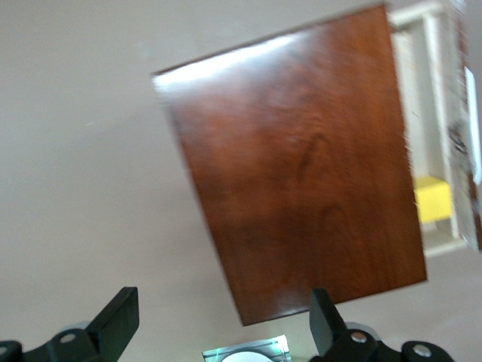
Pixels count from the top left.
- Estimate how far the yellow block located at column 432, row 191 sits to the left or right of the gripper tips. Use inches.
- Right 11 in
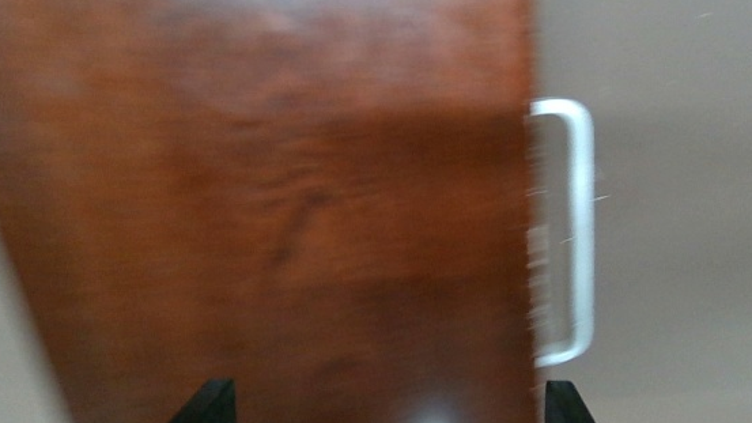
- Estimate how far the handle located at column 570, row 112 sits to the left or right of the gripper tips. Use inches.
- Right 5 in
